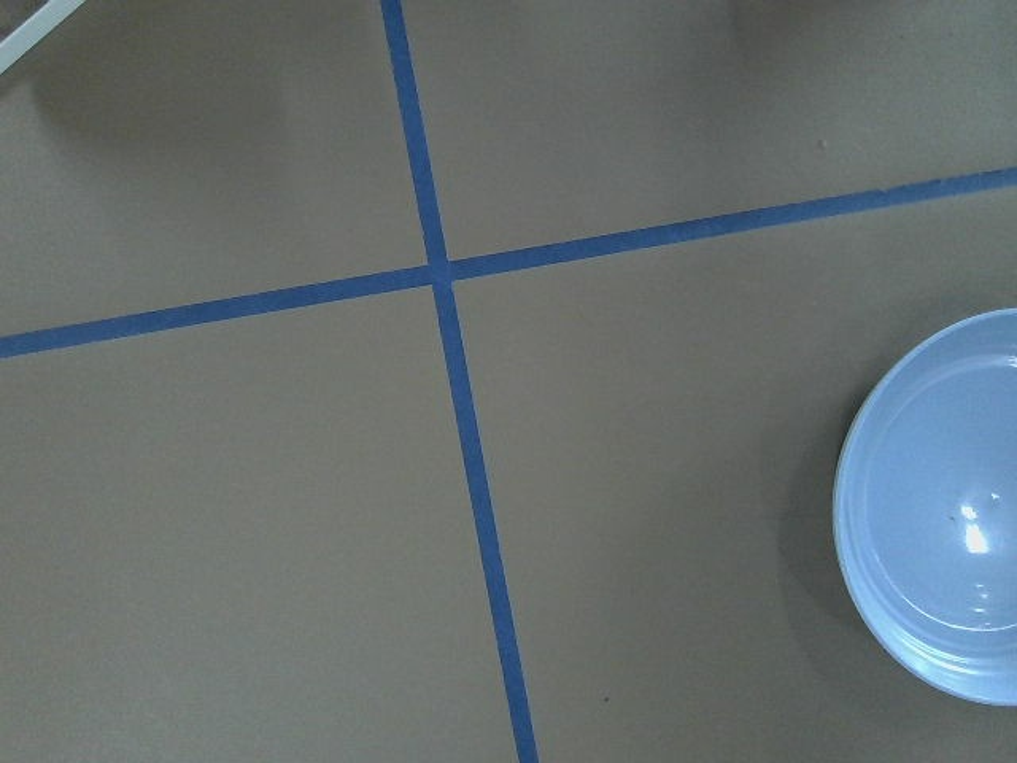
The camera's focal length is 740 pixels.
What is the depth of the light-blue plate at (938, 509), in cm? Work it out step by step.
Actual size ≈ 17.2 cm
Opposite edges: (924, 340), (924, 681)
Size in pixels = 681 - 340 = 341 px
Depth = focal length · actual size / size in pixels = 740 · 17.2 / 341 = 37.3 cm
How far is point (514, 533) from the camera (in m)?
0.372
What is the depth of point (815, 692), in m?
0.388
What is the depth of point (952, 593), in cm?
38.9
